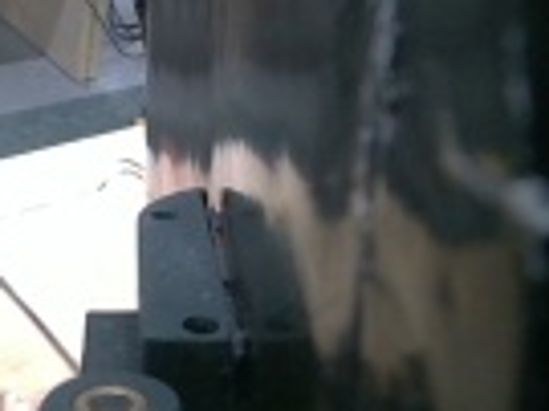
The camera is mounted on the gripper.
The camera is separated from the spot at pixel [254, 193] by 9.5 centimeters.
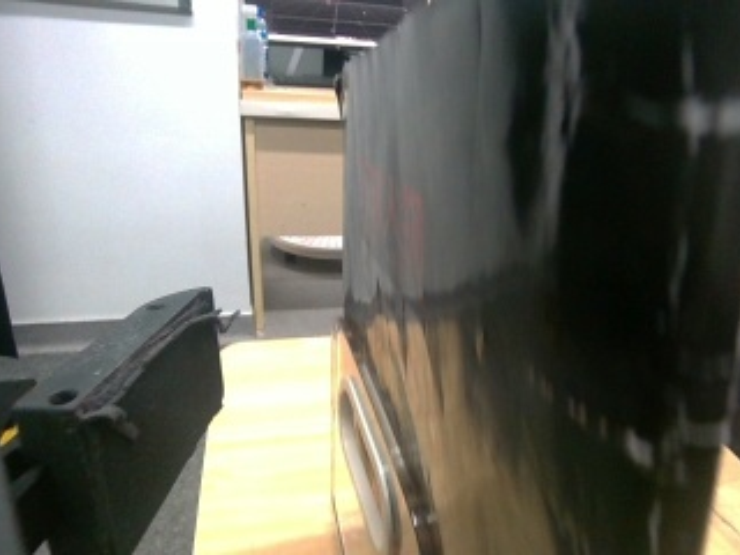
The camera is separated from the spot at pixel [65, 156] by 130.8 centimeters.
